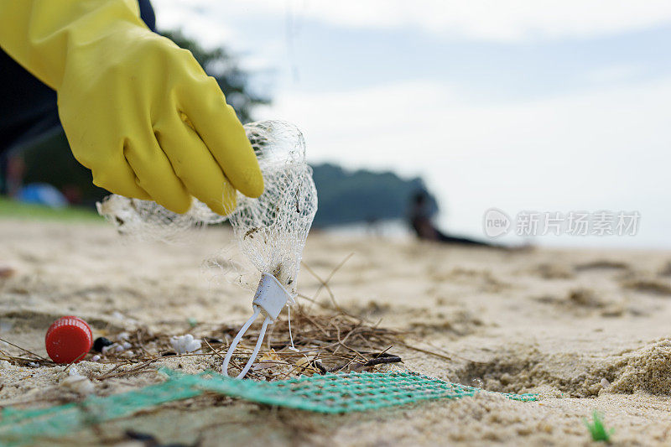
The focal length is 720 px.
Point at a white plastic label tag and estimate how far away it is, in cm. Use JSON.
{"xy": [271, 296], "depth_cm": 43.5}
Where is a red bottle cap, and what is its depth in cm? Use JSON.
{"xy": [68, 340], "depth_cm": 46.2}
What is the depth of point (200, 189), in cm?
49.3
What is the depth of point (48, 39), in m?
0.53
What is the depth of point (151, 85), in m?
0.48
